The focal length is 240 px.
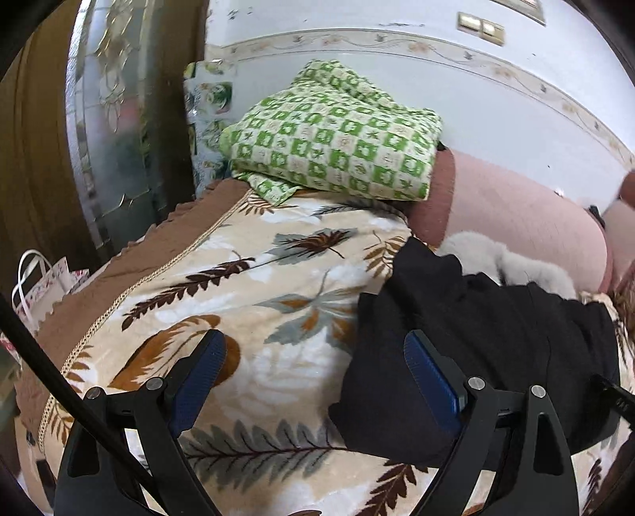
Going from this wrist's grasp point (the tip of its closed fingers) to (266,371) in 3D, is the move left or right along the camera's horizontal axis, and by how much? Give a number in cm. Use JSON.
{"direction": "left", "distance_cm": 5.1}

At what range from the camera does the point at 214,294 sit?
1.075 ft

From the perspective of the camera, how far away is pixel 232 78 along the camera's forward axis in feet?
2.134

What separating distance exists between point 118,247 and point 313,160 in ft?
2.352

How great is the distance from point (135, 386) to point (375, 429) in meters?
0.246

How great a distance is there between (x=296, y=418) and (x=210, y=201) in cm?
50.0

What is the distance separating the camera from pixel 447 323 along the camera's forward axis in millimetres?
188

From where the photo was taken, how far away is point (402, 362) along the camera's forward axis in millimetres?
182

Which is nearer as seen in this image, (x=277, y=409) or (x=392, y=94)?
(x=277, y=409)

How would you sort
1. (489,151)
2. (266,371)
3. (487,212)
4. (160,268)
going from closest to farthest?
(266,371), (160,268), (487,212), (489,151)

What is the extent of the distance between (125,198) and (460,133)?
3.726 feet

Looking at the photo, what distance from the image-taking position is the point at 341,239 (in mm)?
452

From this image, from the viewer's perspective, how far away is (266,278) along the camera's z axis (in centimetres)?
36.6

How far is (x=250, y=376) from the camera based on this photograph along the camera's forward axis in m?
0.226

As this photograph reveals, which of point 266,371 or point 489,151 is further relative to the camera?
point 489,151

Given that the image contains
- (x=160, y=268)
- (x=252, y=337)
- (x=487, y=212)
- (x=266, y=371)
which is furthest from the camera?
(x=487, y=212)

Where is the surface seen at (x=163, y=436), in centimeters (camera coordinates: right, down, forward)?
(-4.1, 4.6, 4.4)

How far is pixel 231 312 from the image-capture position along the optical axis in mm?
276

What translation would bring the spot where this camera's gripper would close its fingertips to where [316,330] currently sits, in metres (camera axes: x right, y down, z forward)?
(0.000, 0.044, 0.158)

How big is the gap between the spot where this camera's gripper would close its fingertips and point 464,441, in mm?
97

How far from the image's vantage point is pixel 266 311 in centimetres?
29.1

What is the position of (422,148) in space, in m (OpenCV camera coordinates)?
(0.211, -0.231, 0.413)

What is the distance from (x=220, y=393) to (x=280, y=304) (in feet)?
0.444

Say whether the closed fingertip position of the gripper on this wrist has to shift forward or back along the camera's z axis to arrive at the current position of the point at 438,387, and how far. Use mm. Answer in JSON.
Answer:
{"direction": "back", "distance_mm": 59}

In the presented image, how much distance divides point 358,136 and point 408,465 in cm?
52.2

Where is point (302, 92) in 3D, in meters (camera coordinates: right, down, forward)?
(-0.037, -0.477, 0.555)
